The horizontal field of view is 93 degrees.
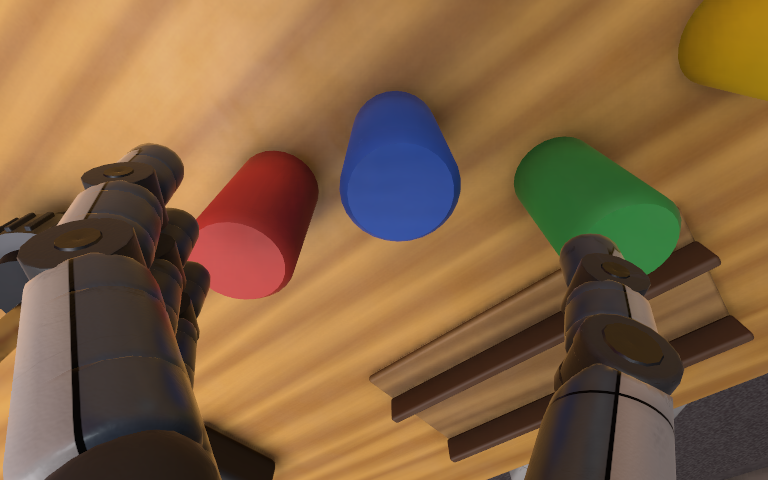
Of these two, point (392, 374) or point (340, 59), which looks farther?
point (392, 374)

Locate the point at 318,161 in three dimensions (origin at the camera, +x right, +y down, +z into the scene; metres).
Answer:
(-0.045, -0.054, 0.250)

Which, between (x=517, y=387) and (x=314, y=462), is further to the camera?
(x=314, y=462)

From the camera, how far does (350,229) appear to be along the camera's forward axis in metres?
0.279

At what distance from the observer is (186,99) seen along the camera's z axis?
0.749 ft

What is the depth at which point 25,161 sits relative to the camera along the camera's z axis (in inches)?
9.81

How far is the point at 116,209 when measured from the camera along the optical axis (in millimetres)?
79

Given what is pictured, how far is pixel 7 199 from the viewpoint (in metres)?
0.264

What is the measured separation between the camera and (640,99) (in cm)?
23.0

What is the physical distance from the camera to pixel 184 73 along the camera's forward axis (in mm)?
220

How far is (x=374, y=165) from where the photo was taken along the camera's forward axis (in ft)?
0.517

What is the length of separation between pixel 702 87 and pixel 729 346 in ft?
0.716

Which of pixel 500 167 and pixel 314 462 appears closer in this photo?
pixel 500 167

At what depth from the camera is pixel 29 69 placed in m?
0.219

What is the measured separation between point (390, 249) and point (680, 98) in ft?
0.699

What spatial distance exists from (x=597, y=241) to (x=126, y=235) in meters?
0.137

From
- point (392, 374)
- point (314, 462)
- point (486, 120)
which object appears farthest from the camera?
point (314, 462)

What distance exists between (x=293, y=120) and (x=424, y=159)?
0.117m

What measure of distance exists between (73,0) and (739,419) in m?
2.545

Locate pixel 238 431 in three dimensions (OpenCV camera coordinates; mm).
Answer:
(-168, 221, 424)

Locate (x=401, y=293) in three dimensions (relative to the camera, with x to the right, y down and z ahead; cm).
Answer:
(1.5, 4.6, 31.4)

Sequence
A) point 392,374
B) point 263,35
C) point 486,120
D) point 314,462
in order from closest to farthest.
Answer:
point 263,35, point 486,120, point 392,374, point 314,462

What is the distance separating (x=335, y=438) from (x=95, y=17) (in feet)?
1.435
